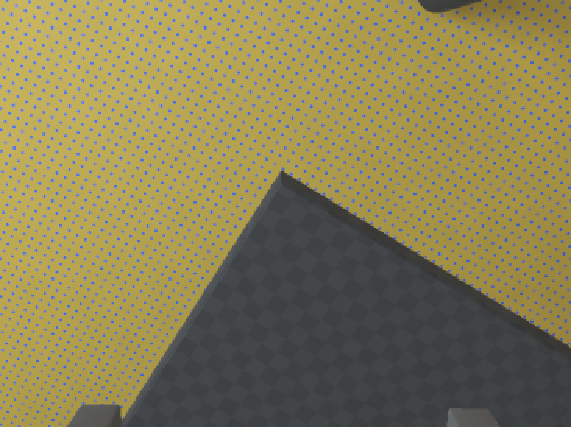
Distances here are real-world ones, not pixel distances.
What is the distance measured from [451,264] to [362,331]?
3.127ft

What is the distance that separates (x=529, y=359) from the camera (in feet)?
1.079

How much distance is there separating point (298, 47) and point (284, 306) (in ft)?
2.843

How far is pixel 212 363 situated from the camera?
0.333 meters

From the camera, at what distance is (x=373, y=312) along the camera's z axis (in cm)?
32.2

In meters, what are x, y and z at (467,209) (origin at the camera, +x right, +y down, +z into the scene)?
(0.397, -0.009, 1.184)

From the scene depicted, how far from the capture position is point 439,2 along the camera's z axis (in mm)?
954

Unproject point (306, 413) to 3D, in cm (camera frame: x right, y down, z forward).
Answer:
(1.3, 12.4, 34.1)

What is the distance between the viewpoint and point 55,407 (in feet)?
4.384

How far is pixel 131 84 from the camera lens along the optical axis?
3.659ft

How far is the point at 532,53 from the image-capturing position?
3.576 feet

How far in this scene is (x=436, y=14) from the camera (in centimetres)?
107.0

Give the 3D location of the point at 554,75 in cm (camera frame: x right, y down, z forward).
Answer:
(55.4, -28.5, 110.2)

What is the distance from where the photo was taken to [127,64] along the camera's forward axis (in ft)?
3.621
